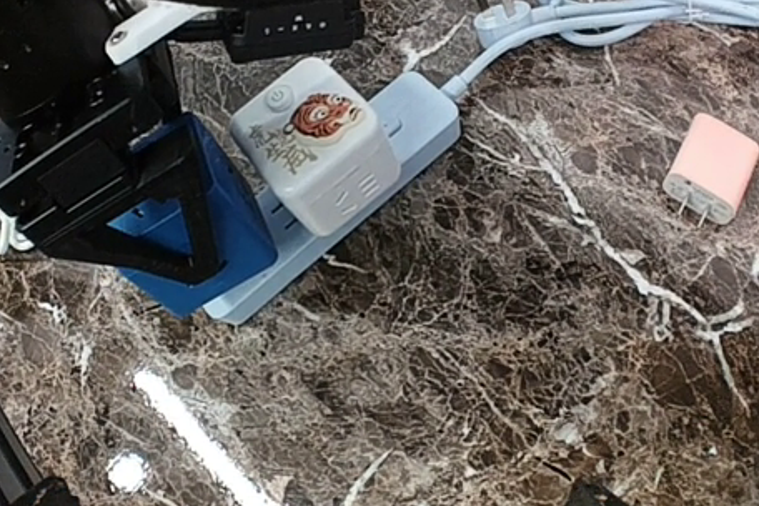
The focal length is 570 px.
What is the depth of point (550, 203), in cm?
28.8
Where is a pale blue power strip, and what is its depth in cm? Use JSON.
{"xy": [420, 114], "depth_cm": 29.9}
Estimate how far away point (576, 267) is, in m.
0.273
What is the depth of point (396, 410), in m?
0.278
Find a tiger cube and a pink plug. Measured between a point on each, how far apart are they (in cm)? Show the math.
Tiger cube: at (312, 137), depth ≈ 24.4 cm
Pink plug: at (711, 172), depth ≈ 24.0 cm
Difference in the image plane ≈ 20.1 cm
Depth difference = 24.4 - 24.0 = 0.4 cm
Distance = √(difference in the image plane² + depth difference²) = √(20.1² + 0.4²) = 20.1 cm
